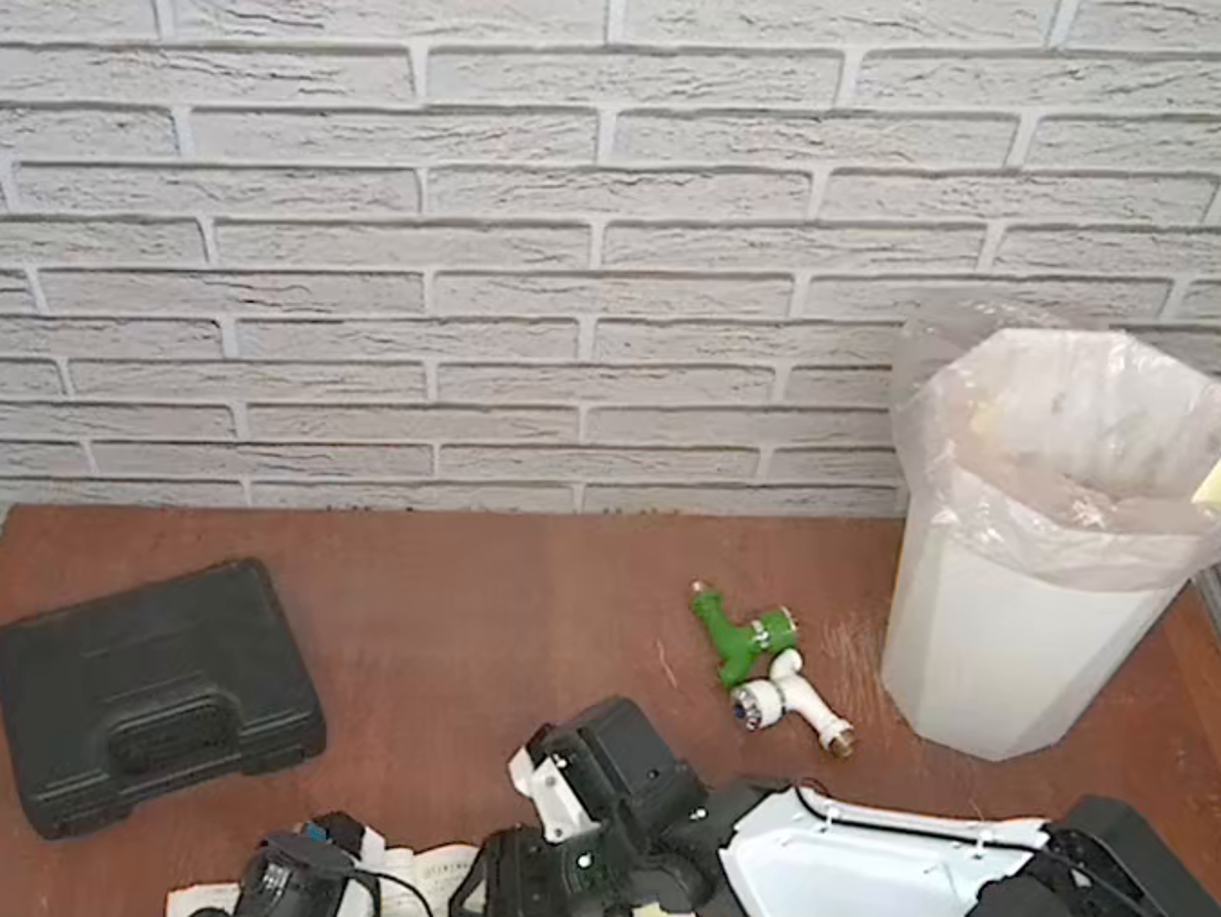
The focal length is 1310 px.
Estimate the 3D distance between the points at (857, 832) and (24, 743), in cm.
65.2
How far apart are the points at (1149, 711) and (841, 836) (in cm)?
58.6
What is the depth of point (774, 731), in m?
1.081
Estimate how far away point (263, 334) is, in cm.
110.9
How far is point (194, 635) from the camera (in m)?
1.072
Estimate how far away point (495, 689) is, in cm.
111.1
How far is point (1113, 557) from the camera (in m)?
0.842
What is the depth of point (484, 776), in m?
1.056
